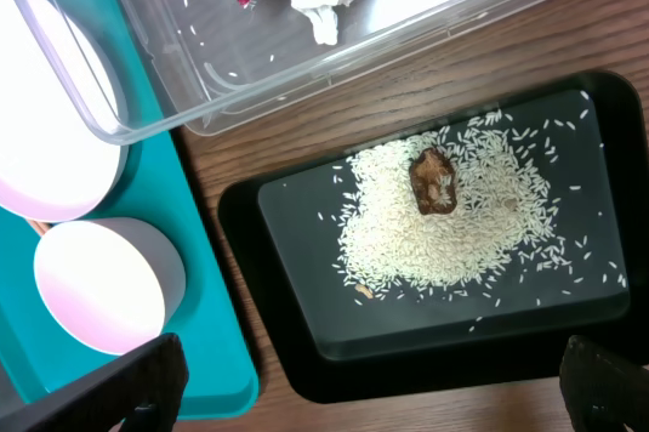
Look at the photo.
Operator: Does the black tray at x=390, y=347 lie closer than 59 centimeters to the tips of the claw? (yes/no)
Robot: yes
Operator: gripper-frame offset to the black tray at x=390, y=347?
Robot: right 1.4 centimeters, down 16.8 centimeters, forward 18.0 centimeters
